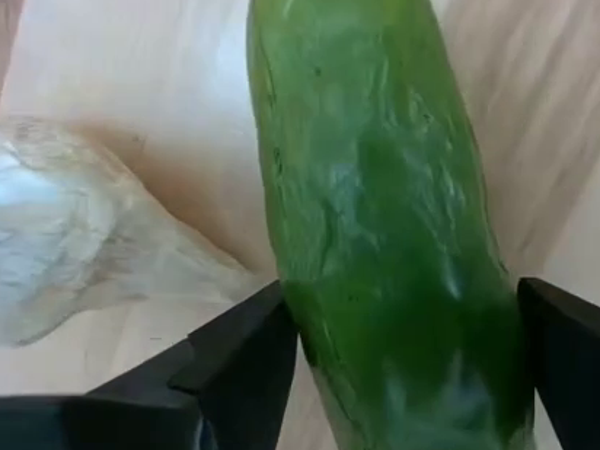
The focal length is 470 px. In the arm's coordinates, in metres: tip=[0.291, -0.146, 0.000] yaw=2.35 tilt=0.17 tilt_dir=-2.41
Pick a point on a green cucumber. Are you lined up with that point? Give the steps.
Green cucumber: at (383, 245)
Where the gripper would land: (407, 302)
Gap right in the image ≈ -0.006 m
Gap up in the image ≈ 0.020 m
Image right, in the arm's axes = (cos(yaw), sin(yaw)) = (cos(2.35), sin(2.35)) = (-0.703, 0.711)
Image up, in the arm's axes = (-sin(yaw), cos(yaw)) = (-0.711, -0.703)
Move = gap right × image right + gap up × image up = -0.006 × (-0.703, 0.711) + 0.020 × (-0.711, -0.703) = (-0.010, -0.018) m
Goal = tip + move = (0.291, -0.146) + (-0.010, -0.018) = (0.281, -0.164) m
Distance to move = √((-0.010)² + (-0.018)²) = 0.021 m
Lined up (within 0.02 m)? 0.021 ≥ 0.02, so no
